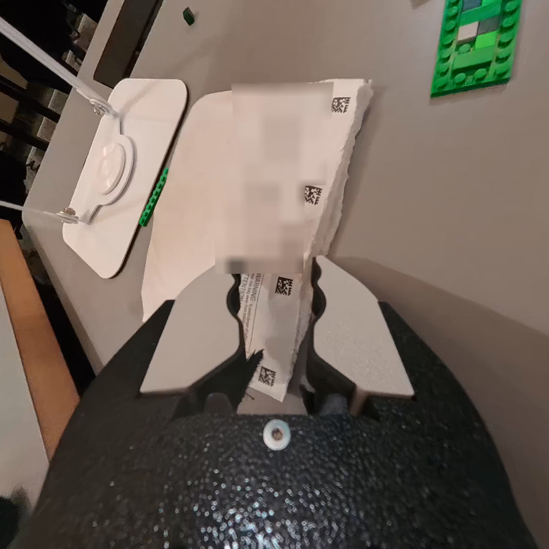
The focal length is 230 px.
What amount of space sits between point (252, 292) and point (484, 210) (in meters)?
0.12

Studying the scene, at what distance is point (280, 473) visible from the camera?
1.73 inches

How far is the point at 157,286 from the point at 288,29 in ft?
0.75

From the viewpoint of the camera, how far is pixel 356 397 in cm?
6.2

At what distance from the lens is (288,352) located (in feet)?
0.43

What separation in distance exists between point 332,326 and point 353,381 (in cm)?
2.1

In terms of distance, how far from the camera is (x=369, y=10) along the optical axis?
153mm

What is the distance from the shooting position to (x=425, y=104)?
130mm

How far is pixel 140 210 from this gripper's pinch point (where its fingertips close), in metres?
0.18

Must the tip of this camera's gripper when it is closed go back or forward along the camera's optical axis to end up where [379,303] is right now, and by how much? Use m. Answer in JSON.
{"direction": "back", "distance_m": 0.052}

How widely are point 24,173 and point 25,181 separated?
0.08 meters

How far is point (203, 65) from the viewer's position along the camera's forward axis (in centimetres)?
22.9

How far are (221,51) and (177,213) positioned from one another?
6.75 inches

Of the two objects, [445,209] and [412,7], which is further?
[412,7]

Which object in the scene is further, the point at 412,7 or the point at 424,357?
the point at 412,7

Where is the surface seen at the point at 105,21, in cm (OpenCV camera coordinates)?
(-25.9, -38.9, 35.4)

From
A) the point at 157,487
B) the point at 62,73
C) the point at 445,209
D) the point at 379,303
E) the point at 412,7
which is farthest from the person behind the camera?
the point at 62,73

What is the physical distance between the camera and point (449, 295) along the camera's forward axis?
4.46 inches

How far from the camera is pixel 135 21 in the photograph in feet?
1.02

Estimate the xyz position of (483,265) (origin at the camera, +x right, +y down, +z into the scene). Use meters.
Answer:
(0.099, -0.004, 0.109)

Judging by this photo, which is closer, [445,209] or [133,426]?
[133,426]

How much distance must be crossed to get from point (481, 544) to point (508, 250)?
0.375 ft

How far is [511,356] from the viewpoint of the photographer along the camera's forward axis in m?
0.10

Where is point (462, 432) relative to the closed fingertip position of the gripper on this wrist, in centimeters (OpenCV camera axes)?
(4.3, 4.6, -9.0)

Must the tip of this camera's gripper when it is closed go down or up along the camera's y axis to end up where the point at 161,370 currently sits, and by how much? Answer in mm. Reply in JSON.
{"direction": "down", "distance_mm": 37}

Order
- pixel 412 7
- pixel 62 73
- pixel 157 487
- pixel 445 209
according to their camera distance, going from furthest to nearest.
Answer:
pixel 62 73, pixel 412 7, pixel 445 209, pixel 157 487

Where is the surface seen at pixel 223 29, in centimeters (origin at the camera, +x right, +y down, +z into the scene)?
(-4.9, -23.6, 22.2)
